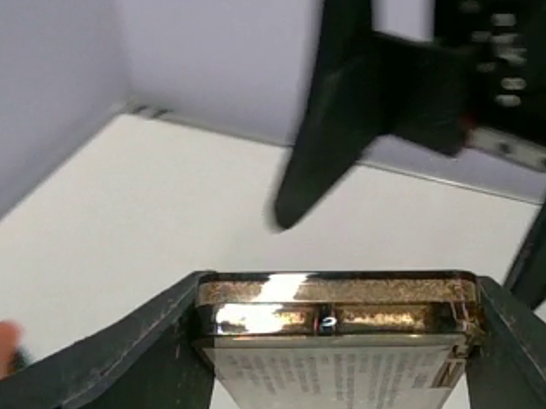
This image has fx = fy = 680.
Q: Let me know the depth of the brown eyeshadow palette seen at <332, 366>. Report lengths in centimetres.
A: Somewhere near 13.5 centimetres.
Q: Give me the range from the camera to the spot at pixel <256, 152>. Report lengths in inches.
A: It's roughly 33.5 inches from the lens.
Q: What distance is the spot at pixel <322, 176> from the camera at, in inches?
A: 10.8 inches, roughly.
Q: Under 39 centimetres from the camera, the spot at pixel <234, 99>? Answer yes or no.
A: No
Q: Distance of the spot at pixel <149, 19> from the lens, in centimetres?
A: I'd estimate 91.3 centimetres.
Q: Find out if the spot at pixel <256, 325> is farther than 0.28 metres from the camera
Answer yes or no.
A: No
